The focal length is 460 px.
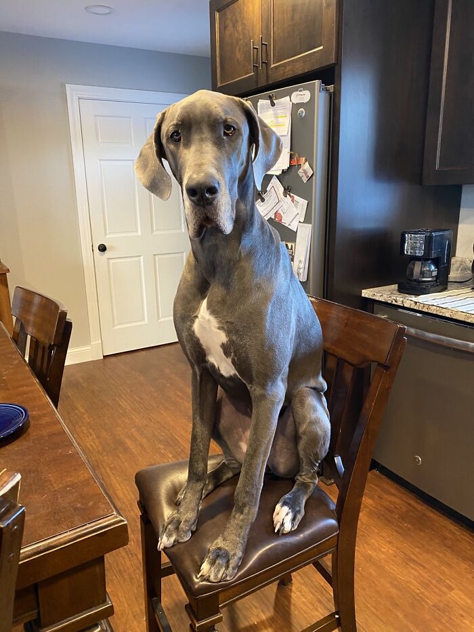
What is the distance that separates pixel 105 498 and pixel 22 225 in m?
3.17

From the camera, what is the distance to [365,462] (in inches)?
43.9

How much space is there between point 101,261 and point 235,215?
122 inches

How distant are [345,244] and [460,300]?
0.52m

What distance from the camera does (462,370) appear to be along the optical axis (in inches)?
68.1

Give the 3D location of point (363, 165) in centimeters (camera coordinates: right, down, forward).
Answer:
(53, -64, 196)

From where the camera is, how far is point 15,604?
0.69 meters

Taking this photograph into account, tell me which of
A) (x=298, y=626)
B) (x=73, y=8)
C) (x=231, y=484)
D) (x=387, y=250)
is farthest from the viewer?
(x=73, y=8)

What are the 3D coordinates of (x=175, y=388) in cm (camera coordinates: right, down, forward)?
(-44, 51, 325)

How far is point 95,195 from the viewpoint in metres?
3.68

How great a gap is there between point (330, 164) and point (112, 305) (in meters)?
2.52

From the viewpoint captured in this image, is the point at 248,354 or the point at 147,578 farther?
the point at 147,578

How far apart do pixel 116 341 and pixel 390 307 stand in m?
2.64

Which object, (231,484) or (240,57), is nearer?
(231,484)

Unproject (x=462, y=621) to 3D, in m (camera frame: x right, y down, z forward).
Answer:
(0.72, 0.97, 1.47)

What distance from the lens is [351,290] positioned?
81.7 inches

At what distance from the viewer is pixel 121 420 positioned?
111 inches

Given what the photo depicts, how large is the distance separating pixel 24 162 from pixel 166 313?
165cm

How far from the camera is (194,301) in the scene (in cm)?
101

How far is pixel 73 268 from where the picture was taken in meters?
3.70

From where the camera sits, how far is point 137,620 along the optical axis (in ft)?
4.91

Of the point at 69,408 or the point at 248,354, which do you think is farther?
the point at 69,408

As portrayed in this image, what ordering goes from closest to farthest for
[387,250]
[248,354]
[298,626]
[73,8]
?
[248,354], [298,626], [387,250], [73,8]
